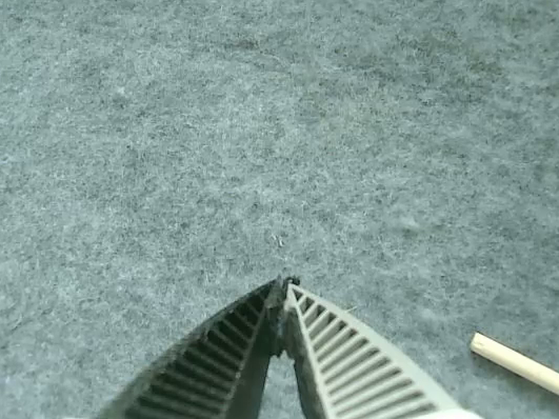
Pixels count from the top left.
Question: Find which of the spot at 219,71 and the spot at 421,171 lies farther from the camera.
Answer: The spot at 219,71, I'd say.

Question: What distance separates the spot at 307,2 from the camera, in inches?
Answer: Roughly 8.1 inches from the viewpoint.

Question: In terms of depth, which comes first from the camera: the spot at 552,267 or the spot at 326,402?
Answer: The nearer one is the spot at 326,402.

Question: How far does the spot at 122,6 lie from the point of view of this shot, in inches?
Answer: Roughly 8.9 inches from the viewpoint.

